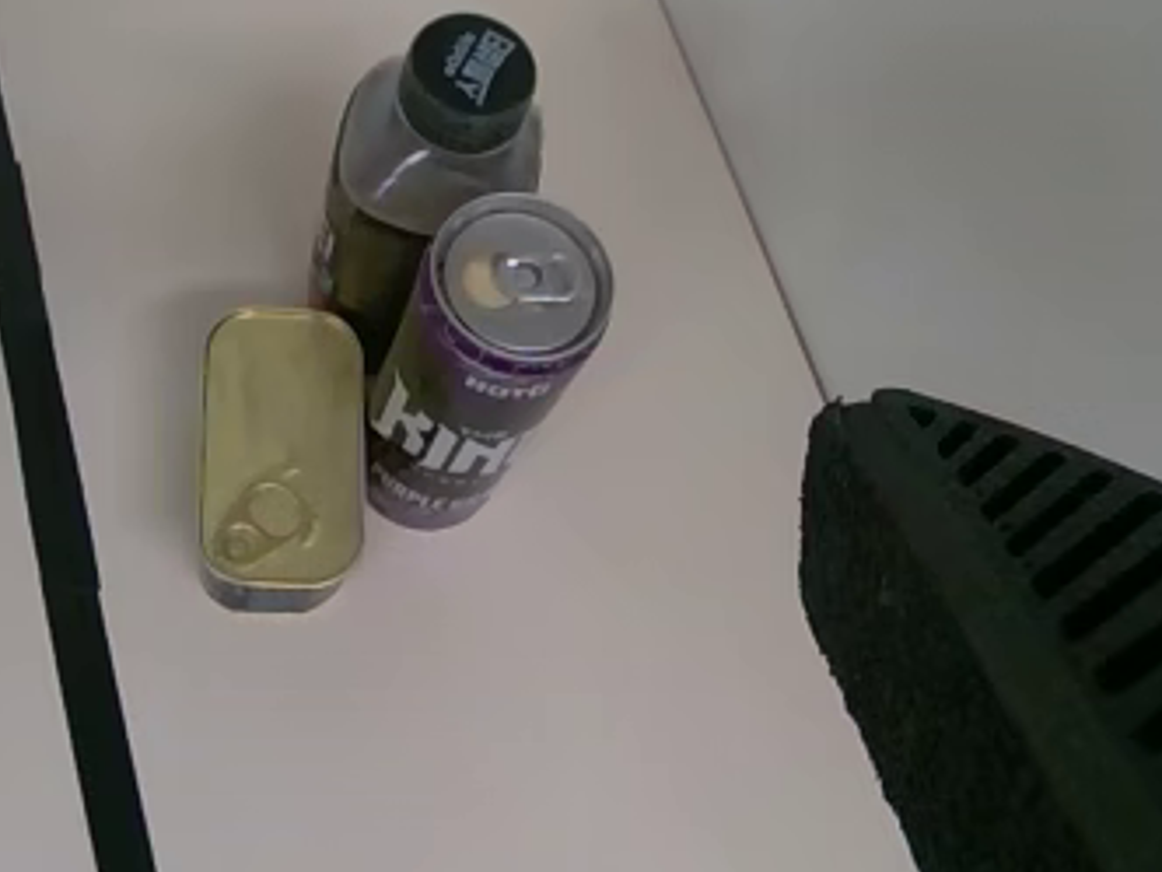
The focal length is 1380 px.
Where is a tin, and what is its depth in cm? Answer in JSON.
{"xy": [281, 453], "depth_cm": 47.1}
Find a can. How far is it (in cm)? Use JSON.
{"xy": [484, 365], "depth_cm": 39.3}
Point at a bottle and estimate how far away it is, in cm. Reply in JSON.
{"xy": [418, 173], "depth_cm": 42.7}
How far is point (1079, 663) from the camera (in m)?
0.079
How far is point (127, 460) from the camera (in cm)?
50.8
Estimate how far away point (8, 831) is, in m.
0.446
